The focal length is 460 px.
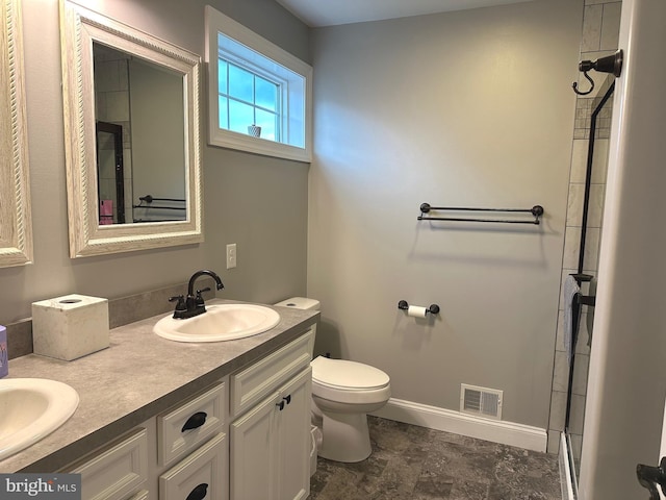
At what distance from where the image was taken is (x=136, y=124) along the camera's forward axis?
171cm

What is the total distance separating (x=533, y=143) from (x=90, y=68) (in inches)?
82.8

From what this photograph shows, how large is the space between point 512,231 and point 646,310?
150 centimetres

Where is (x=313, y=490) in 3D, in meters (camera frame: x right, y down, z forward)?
(-0.09, 1.15, 2.18)

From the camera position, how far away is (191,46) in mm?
1941

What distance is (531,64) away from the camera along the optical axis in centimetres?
242

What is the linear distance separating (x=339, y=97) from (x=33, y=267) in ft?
6.62

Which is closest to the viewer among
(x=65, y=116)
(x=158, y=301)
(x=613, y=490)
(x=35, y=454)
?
(x=35, y=454)

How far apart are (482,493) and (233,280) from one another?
1593 mm

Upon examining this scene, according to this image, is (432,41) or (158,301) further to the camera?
(432,41)

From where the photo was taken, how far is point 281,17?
2559 mm

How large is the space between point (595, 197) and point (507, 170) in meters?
0.54

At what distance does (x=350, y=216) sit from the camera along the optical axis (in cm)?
290

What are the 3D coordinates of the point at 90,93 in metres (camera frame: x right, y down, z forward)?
(-0.80, -0.52, 1.50)

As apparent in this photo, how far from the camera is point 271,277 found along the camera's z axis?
264 centimetres

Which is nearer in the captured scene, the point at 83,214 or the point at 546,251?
the point at 83,214

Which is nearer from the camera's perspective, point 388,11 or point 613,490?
point 613,490

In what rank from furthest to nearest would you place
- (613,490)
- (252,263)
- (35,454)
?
(252,263), (613,490), (35,454)

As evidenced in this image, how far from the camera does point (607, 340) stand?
112 cm

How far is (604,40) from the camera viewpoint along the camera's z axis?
2.27 meters

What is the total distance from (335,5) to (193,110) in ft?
3.69

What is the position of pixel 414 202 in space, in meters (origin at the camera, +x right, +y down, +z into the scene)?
(0.49, -0.28, 2.73)

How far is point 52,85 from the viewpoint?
1.40m
